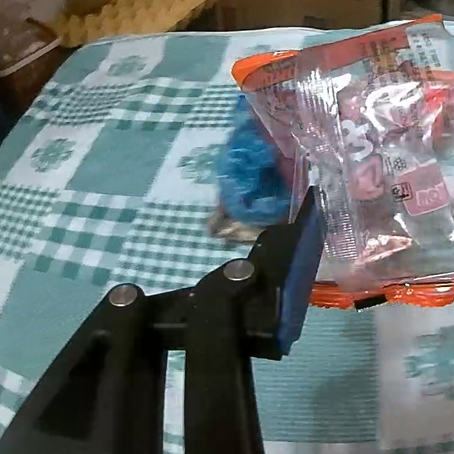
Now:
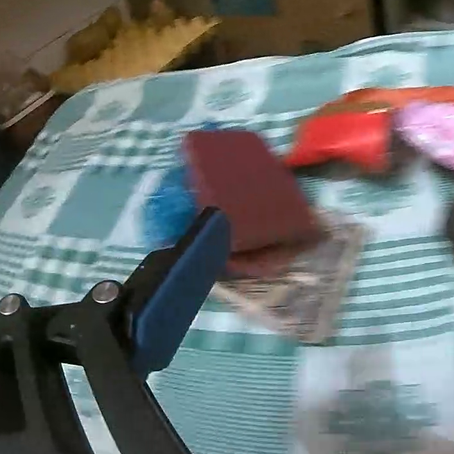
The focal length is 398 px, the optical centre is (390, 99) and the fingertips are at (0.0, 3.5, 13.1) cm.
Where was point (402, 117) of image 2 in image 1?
[451, 95]
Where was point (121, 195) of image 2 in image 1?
[154, 151]
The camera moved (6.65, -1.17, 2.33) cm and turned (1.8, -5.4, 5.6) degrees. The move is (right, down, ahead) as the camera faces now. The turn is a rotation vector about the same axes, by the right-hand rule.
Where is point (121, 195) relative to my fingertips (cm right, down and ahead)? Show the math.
Match in image 1: (154, 151)
Lens distortion: too large to triangulate
Depth by eye ≈ 26.3 cm
Right of the camera ≈ -21.9 cm
Down from the camera ≈ 7.9 cm
From the fingertips = (right, down, depth) - fingertips = (-21.9, 7.9, 26.3) - (0.0, 3.5, 13.1) = (-21.9, 4.4, 13.2) cm
Between the fingers? no
